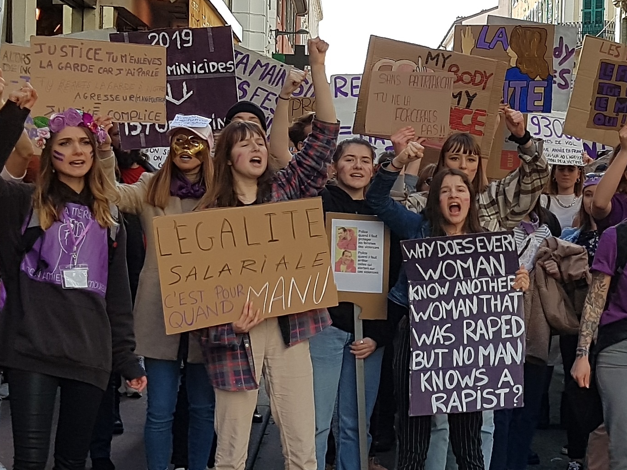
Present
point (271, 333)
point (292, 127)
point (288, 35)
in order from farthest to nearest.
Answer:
point (288, 35) > point (292, 127) > point (271, 333)

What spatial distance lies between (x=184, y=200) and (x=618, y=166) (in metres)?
2.29

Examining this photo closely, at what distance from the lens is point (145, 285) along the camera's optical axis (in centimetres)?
614

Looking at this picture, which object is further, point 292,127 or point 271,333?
point 292,127

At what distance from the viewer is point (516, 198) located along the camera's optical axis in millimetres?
6783

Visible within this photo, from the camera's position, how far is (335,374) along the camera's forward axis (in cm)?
608

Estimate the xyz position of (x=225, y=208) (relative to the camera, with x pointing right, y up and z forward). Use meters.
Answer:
(-0.34, 0.10, 5.55)

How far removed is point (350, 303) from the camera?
616 cm

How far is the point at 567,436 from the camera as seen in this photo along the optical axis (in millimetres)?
7872

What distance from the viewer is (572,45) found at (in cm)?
1327

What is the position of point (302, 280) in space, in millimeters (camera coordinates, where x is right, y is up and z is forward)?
(-38, -184, 5573)

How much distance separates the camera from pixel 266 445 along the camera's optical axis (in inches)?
329

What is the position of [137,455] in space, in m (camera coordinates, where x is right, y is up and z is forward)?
(-0.98, -1.24, 7.85)

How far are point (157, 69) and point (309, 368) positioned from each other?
10.3 ft

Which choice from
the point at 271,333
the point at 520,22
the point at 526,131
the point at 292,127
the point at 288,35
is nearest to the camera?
the point at 271,333

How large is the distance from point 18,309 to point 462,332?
1.96m

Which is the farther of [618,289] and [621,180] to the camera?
[621,180]

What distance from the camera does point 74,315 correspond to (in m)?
4.90

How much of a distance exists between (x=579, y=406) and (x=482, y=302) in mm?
868

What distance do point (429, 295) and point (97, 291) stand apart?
1.57 metres

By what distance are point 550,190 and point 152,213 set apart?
12.0 feet

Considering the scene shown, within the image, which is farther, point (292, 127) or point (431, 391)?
point (292, 127)

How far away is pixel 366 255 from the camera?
6.15 metres
